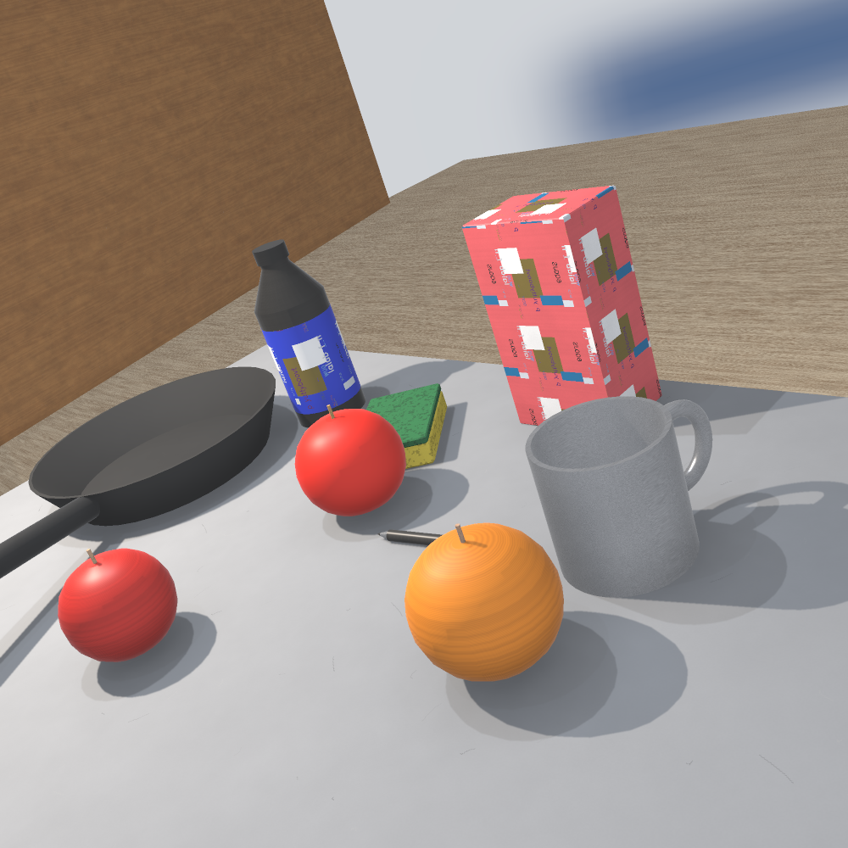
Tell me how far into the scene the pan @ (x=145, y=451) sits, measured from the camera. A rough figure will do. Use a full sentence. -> From where the picture was taken, the pan @ (x=145, y=451) is about 91 cm away.
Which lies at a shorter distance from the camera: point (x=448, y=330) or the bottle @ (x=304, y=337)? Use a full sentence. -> Looking at point (x=448, y=330) and the bottle @ (x=304, y=337), what sits nearer the lens is the bottle @ (x=304, y=337).
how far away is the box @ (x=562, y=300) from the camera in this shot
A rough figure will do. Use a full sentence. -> Along the camera's viewing axis, the box @ (x=562, y=300) is 62 cm out.
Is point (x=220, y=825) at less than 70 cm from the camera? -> yes
